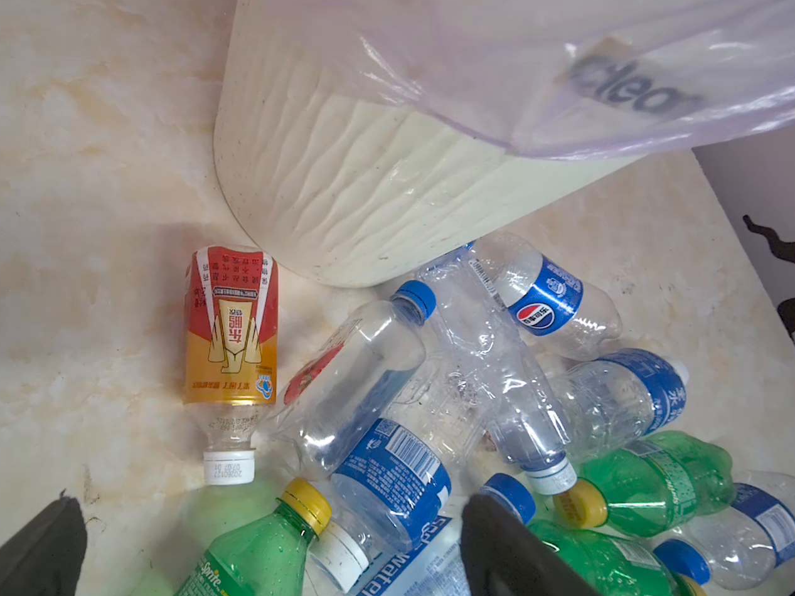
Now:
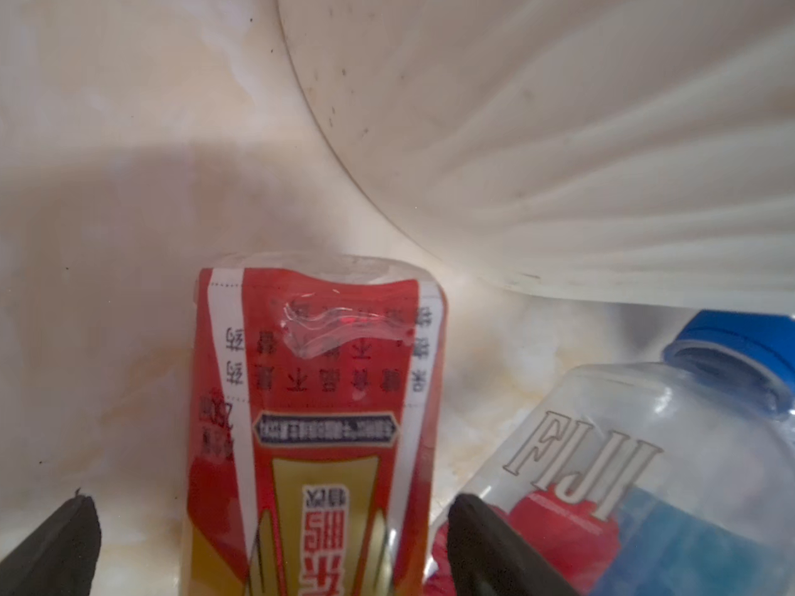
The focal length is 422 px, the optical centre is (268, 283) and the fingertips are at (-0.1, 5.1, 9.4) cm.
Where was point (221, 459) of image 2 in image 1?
[200, 305]
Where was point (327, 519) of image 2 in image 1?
[236, 318]
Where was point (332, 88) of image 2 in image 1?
[237, 200]
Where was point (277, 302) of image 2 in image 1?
[218, 256]
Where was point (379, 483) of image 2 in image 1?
[253, 309]
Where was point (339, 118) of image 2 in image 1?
[240, 211]
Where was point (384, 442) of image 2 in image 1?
[253, 298]
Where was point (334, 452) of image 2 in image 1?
[238, 299]
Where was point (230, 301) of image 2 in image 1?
[204, 257]
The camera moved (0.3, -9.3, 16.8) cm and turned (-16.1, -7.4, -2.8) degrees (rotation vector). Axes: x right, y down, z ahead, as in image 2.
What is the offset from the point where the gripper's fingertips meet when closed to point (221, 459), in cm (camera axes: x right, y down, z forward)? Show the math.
Match in image 1: (200, 305)
Lens distortion: small
With the camera's turn undone = (200, 305) rotated by (16.1, 7.4, 2.8) degrees = (256, 183)
Shift in y = 183 - 459 = -276 px
Pixels from centre = 183 - 283 = -100 px
Depth = (focal length · move down - pixels from centre · move ahead) / shift = (422 · (-9.3) - (-100) · 16.8) / (-276) = (-3924.6 - (-1680)) / (-276) = -2244.6 / (-276) = 8.1 cm
Right of the camera ≈ -0.9 cm
Down from the camera ≈ 3.2 cm
From the fingertips = (right, down, depth) - fingertips = (-0.9, 3.2, 8.1) - (-0.1, 5.1, 9.4) = (-0.8, -1.9, -1.3) cm
If I closed now, would that point be between the fingertips? no
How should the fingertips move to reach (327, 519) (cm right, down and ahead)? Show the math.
Match in image 1: (236, 318)
Lens distortion: small
With the camera's turn undone = (236, 318) rotated by (16.1, 7.4, 2.8) degrees = (292, 198)
Shift in y = 198 - 519 = -321 px
Pixels from centre = 198 - 283 = -85 px
Depth = (focal length · move down - pixels from centre · move ahead) / shift = (422 · (-9.3) - (-85) · 16.8) / (-321) = (-3924.6 - (-1428)) / (-321) = -2496.6 / (-321) = 7.8 cm
Right of the camera ≈ 1.1 cm
Down from the camera ≈ 4.1 cm
From the fingertips = (right, down, depth) - fingertips = (1.1, 4.1, 7.8) - (-0.1, 5.1, 9.4) = (1.2, -1.0, -1.6) cm
If I closed now, would that point be between the fingertips? maybe
